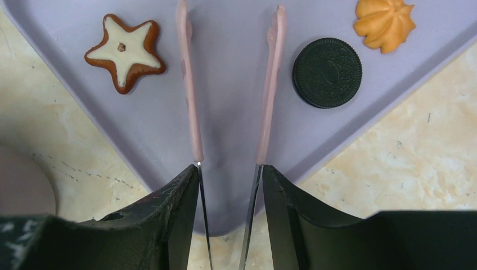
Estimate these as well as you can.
(1) On a round trip from its current spot to the black round and back, does the gripper's outbound leg head left in the camera view?
Solution: No.
(2) Does dragging the star cookie rightward take it away from the middle of the image?
Solution: No.
(3) If the gripper was sweeping rightward in the camera view to line up with the star cookie and stopped now, which describes its error, stopped short or overshot?
Solution: Overshot.
(4) To get the black round out of the picture by the longest sideways route, do I slide it right or left?
Solution: Left.
